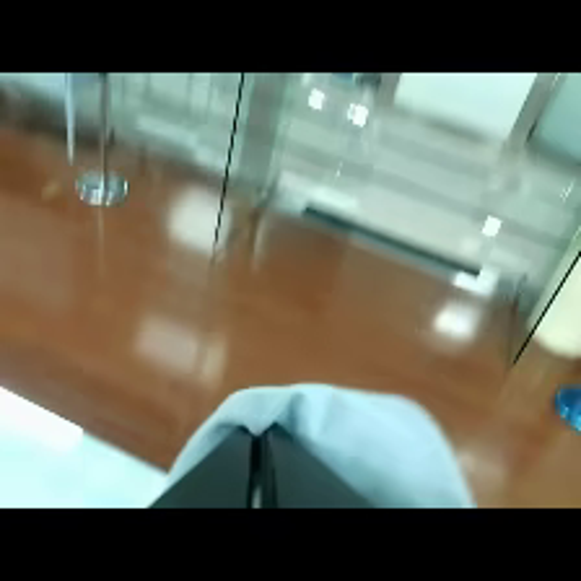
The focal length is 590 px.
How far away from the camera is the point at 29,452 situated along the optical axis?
81.7cm

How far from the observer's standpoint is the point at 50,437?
2.761 feet
